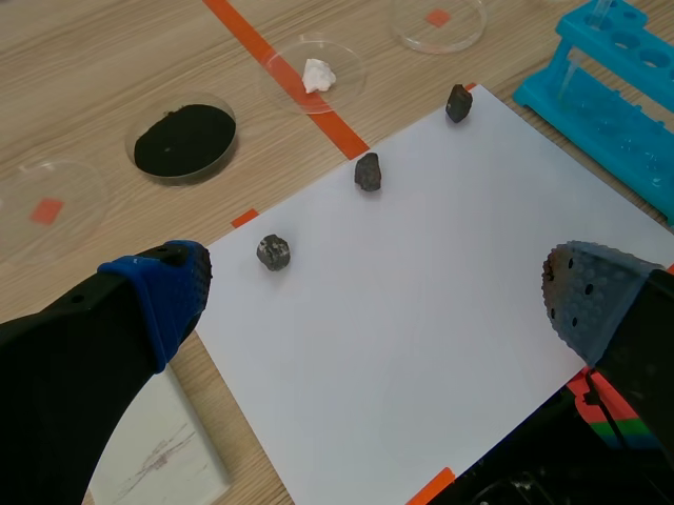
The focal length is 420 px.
### Tell me the distance from the viewpoint to the spot at pixel <443, 299>. I need it in cm. Answer in JSON.
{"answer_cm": 26.8}

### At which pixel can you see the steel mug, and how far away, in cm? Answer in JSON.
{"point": null, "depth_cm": null}

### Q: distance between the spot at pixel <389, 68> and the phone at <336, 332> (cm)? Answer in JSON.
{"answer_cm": null}

